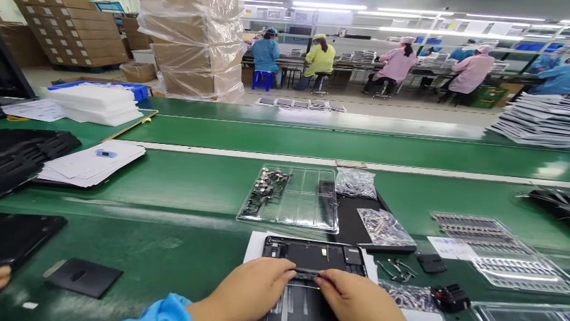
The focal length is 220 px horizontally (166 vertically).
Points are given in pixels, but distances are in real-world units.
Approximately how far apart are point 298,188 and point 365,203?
6.83 inches

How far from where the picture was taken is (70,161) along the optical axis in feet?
1.966

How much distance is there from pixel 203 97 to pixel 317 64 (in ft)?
10.139

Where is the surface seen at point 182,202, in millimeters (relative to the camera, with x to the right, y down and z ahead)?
(-257, 139, 535)

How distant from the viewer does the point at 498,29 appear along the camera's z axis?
10.867 ft

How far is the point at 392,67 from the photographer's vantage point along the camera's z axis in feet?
12.657

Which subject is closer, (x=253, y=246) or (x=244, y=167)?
(x=253, y=246)

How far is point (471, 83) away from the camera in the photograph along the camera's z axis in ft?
13.099

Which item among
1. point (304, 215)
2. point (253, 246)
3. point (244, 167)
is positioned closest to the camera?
point (253, 246)

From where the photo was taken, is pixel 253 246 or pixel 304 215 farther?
pixel 304 215

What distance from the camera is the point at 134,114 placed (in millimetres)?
888

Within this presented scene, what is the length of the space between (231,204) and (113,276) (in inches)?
10.54

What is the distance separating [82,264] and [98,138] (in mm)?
593

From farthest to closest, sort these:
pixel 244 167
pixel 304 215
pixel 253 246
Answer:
pixel 244 167 > pixel 304 215 > pixel 253 246

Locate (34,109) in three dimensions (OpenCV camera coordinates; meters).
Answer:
(-1.115, -0.301, 0.891)

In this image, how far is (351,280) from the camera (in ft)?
0.919

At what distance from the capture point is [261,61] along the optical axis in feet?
11.684

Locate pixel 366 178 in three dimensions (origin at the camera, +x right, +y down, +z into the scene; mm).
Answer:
(241, 71, 673)

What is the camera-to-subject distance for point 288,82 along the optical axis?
15.365 ft

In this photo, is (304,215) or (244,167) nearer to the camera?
(304,215)

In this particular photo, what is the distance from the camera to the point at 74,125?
79.3 cm

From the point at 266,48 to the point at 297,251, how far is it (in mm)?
3831

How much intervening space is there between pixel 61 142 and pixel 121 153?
0.586ft
